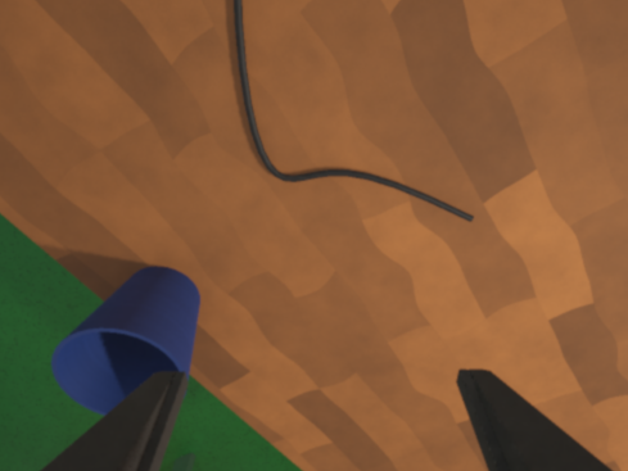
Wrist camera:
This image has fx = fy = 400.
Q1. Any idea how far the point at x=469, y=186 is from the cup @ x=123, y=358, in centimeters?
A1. That's roughly 29.8 cm.

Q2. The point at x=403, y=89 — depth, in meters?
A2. That's 0.263 m.

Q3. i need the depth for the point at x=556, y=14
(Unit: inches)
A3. Roughly 9.5 in from the viewpoint.

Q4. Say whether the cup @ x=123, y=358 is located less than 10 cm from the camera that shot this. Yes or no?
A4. No

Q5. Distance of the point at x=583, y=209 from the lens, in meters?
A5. 0.305 m.

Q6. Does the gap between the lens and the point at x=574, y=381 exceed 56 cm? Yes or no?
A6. No

